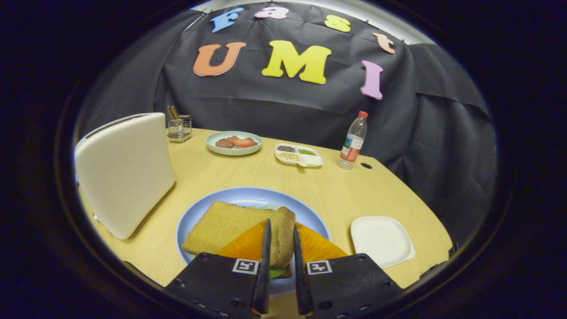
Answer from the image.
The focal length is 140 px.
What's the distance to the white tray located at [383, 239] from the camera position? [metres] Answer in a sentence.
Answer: From the viewpoint of this photo, the white tray located at [383, 239] is 0.18 m away.
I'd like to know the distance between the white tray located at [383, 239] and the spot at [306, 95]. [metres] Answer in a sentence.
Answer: The distance of the white tray located at [383, 239] from the spot at [306, 95] is about 0.76 m.
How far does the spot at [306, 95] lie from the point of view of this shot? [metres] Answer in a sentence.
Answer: The distance between the camera and the spot at [306, 95] comes out to 0.68 m.
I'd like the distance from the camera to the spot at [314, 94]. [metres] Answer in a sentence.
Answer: The spot at [314, 94] has a depth from the camera of 0.67 m.
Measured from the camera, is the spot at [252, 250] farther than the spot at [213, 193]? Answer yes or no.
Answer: no
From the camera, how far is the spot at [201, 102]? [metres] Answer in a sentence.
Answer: The distance between the lens and the spot at [201, 102] is 0.63 m.
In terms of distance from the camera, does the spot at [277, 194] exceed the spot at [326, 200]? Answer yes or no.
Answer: no
